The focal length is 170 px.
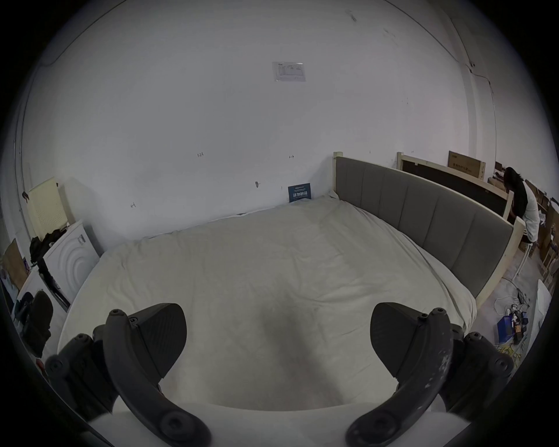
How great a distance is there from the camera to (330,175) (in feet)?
4.031

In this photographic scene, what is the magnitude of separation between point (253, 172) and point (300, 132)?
43.3 cm

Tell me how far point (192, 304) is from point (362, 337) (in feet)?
1.817

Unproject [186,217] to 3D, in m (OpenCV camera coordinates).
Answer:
(-0.676, -0.049, 1.075)

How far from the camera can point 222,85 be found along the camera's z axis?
760 mm

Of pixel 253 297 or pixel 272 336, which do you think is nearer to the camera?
pixel 272 336

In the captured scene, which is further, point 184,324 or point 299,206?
point 299,206

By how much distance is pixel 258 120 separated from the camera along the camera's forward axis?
3.053 ft

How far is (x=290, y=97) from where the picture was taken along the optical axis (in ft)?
2.959

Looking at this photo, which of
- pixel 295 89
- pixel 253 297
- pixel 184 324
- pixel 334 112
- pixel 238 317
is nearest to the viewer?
pixel 184 324

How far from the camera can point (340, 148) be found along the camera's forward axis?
45.25 inches

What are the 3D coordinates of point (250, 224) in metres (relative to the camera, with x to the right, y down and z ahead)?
(-0.175, 0.003, 0.974)

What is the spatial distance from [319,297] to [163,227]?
117.6cm

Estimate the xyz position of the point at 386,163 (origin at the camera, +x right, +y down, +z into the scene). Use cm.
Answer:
(103.5, -58.0, 131.2)

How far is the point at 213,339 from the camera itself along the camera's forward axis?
1.241 feet

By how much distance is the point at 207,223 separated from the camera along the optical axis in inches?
42.25

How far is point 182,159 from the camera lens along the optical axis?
0.906m

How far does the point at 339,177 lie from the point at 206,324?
1125 mm

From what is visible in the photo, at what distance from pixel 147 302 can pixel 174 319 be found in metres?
0.671

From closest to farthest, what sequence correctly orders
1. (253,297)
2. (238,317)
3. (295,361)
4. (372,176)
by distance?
(295,361), (238,317), (253,297), (372,176)

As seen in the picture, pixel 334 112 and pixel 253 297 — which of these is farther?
pixel 334 112

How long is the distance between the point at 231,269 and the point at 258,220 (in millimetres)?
424

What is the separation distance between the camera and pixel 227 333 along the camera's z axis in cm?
39.7
